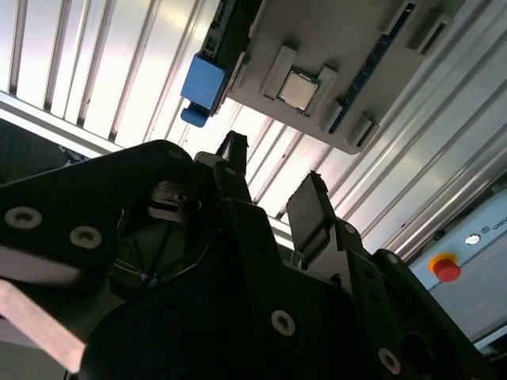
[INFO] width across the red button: 3 centimetres.
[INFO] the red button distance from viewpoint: 39 centimetres.
